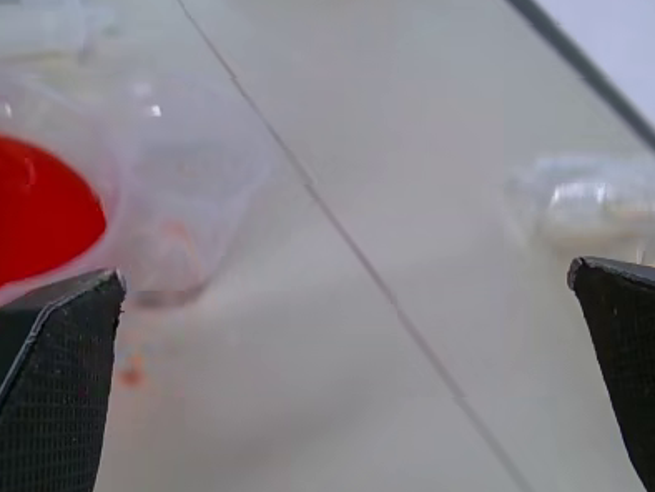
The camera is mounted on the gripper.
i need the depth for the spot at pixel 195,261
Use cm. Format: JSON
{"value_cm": 31.3}

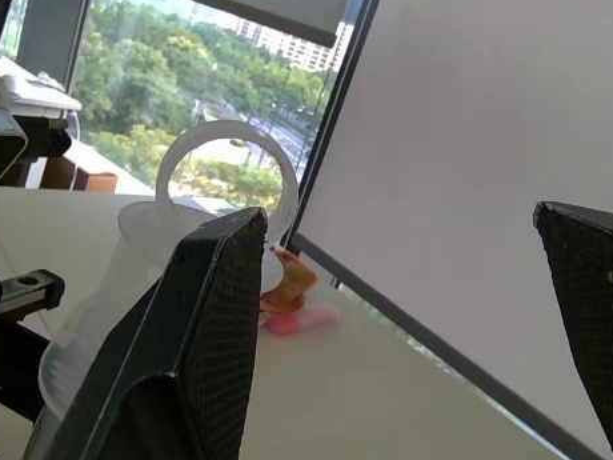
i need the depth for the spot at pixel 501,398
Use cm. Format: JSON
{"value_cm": 69.8}

